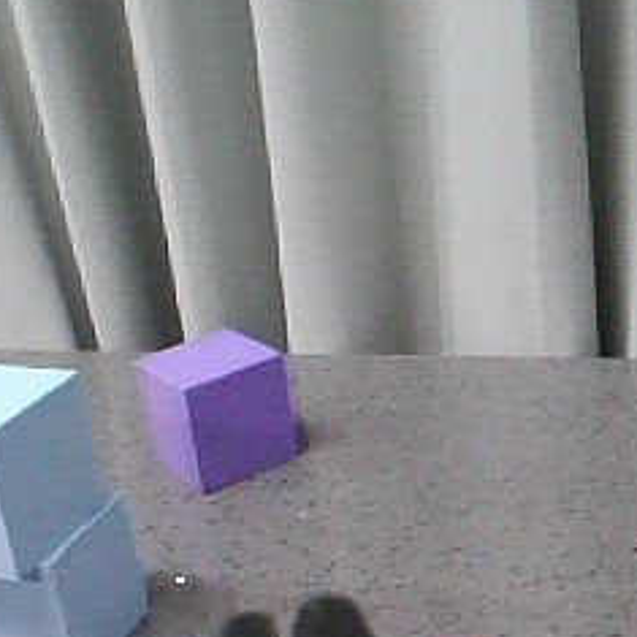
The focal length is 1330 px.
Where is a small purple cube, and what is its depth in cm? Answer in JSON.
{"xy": [218, 394], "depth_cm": 67.4}
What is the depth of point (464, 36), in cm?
73.6
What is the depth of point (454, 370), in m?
0.79
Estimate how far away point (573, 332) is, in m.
0.78
